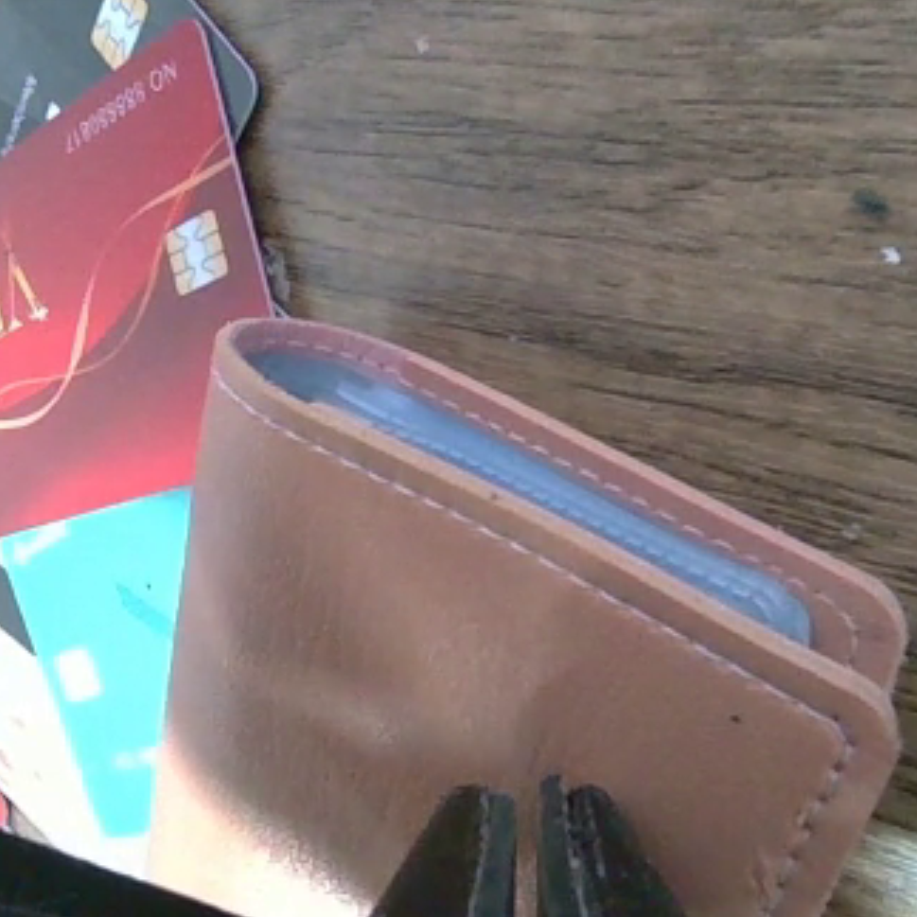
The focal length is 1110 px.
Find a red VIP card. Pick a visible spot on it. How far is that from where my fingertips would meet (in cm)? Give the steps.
Where the fingertips would meet: pixel (526, 851), depth ~ 9.5 cm
Red VIP card: pixel (80, 273), depth ~ 15.6 cm
Ahead = object depth - fingertip depth = 15.6 - 9.5 = 6.1 cm
Right of the fingertips ~ -6.2 cm
Down from the fingertips ~ -5.9 cm
Straight-line distance = sqrt(ahead**2 + right**2 + down**2) = sqrt(6.1**2 + (-6.2)**2 + (-5.9)**2) = 10.5 cm
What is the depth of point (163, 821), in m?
0.135
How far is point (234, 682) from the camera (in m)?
0.116
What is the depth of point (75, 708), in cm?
17.9
